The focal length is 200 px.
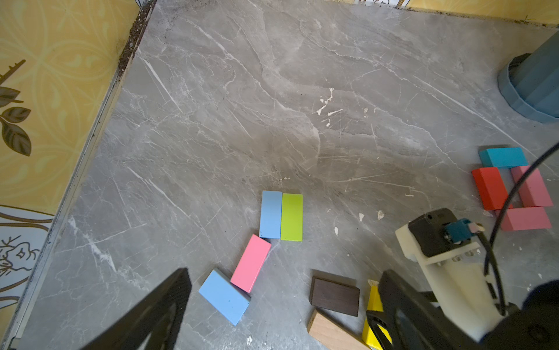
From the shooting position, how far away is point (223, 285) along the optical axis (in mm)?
245

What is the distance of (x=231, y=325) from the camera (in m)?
0.245

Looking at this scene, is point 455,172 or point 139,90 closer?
point 455,172

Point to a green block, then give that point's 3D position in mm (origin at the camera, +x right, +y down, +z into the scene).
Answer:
(292, 217), at (16, 62, 272)

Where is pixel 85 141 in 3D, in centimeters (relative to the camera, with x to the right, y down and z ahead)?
(-34.2, -4.5, 34.1)

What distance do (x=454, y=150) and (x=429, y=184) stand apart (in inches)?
3.20

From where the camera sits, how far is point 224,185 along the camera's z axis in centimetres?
29.8

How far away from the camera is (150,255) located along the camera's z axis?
0.265 m

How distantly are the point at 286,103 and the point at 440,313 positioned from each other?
321 millimetres

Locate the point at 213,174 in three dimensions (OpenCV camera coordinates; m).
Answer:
(-0.104, 0.008, 0.302)

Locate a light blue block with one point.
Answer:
(224, 297)

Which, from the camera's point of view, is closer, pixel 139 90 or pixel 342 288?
pixel 342 288

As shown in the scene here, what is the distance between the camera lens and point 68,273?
255 millimetres

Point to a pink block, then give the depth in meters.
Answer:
(251,262), 0.253 meters

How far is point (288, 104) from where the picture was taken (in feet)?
1.128

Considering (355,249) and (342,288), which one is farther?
(355,249)

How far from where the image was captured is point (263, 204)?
276 mm

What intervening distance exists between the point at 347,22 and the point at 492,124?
32.7 centimetres

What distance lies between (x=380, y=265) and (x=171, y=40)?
509mm

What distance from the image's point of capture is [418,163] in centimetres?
32.1
